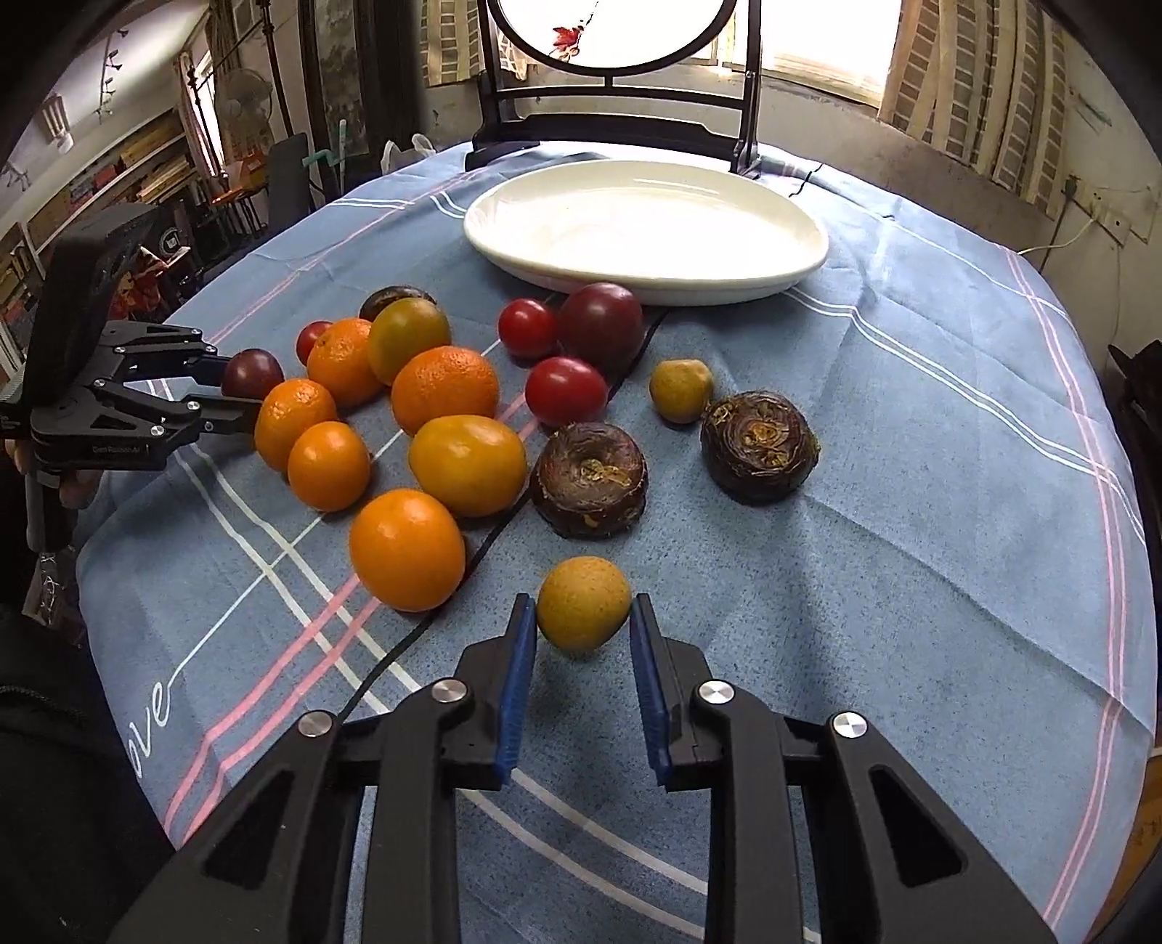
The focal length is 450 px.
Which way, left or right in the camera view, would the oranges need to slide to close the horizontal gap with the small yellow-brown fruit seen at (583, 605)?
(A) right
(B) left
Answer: A
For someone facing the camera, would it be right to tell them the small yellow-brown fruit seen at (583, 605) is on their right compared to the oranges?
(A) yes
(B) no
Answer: B
